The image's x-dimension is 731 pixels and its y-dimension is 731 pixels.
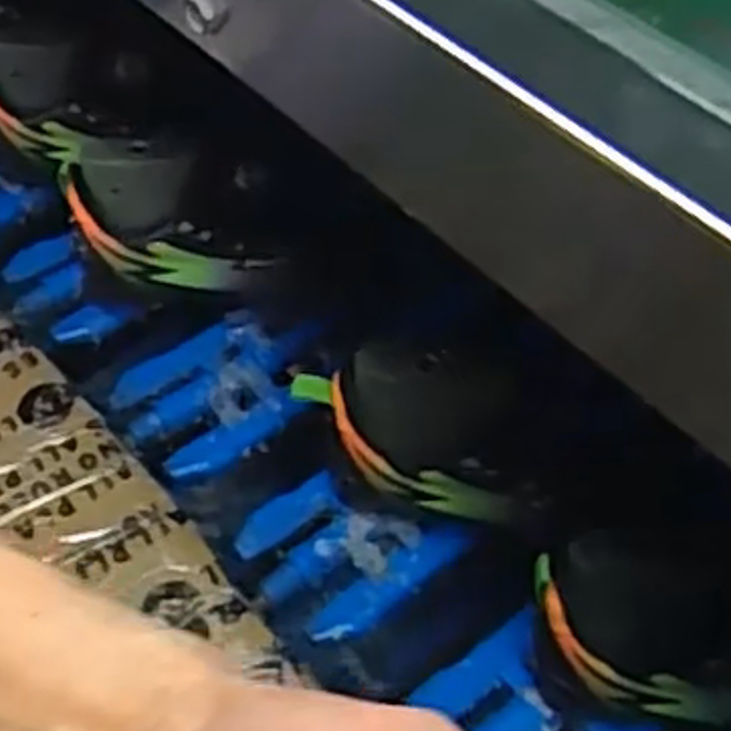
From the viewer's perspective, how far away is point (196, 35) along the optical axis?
468mm

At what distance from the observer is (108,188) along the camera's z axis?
77.1 cm

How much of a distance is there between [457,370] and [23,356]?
28.9 cm

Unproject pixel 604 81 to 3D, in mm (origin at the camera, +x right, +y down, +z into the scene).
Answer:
(69, -82, 349)

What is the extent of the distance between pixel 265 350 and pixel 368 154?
0.38 metres

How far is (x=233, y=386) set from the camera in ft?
2.61

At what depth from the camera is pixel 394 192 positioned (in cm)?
42.5

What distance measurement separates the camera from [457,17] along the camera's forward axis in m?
0.37

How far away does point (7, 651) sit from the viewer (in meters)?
0.29

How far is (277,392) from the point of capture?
0.80 meters

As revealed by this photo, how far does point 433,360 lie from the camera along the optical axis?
2.126 feet

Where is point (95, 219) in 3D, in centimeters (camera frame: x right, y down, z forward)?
(-17.4, -9.5, 78.2)

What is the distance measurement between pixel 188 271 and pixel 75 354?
100 millimetres

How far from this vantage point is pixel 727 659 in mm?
608

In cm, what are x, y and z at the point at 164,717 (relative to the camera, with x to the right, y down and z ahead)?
(-4.6, 7.9, 28.7)

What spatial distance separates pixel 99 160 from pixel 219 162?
0.265ft

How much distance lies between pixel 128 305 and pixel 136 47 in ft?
0.58
